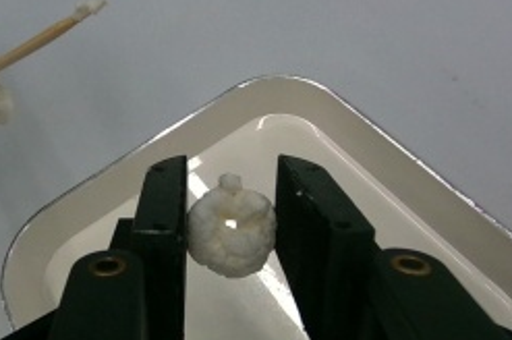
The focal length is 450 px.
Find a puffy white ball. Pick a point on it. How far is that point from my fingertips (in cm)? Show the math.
Where the fingertips would meet: pixel (229, 189), depth ≈ 11.2 cm
Puffy white ball: pixel (233, 220), depth ≈ 8.6 cm
Forward = object depth - fingertip depth = 8.6 - 11.2 = -2.6 cm
Right of the fingertips ≈ -0.1 cm
Down from the fingertips ≈ 0.4 cm
Distance = √(forward² + right² + down²) = √((-2.6)² + (-0.1)² + 0.4²) = 2.6 cm
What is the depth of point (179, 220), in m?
0.08
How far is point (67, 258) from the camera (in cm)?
18.3
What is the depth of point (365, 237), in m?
0.07
